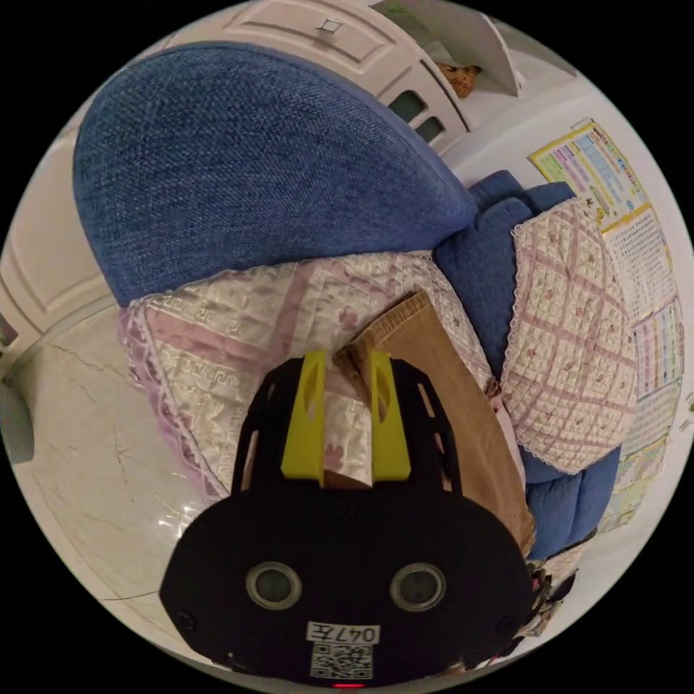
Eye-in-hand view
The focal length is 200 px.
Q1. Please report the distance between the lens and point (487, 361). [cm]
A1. 83.9

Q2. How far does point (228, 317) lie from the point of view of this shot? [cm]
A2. 26.4

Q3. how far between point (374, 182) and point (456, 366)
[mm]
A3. 576

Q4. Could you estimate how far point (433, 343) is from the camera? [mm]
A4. 562

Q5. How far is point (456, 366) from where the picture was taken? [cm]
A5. 62.5

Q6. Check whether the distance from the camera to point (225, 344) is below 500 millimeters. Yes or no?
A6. Yes.

